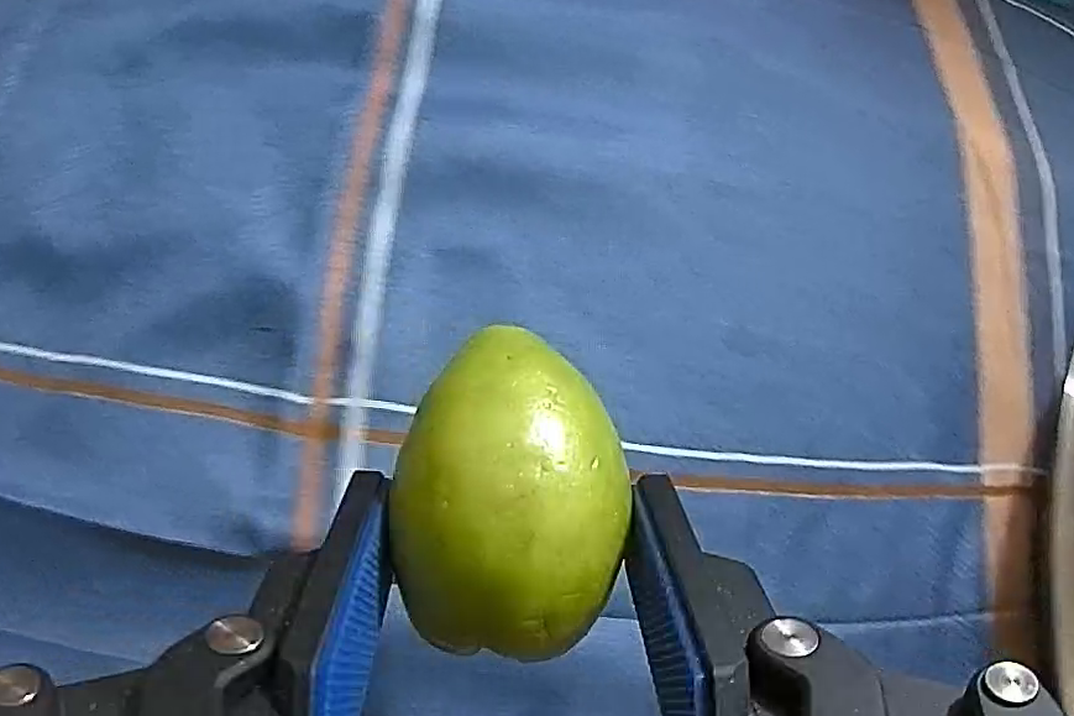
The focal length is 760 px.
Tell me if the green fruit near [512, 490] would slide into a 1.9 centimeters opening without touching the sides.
no

